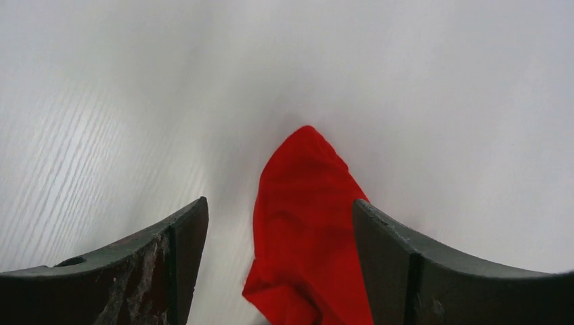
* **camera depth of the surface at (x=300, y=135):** 20.5 centimetres
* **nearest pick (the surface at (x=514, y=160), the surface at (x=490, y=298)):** the surface at (x=490, y=298)
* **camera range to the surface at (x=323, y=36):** 21.5 centimetres
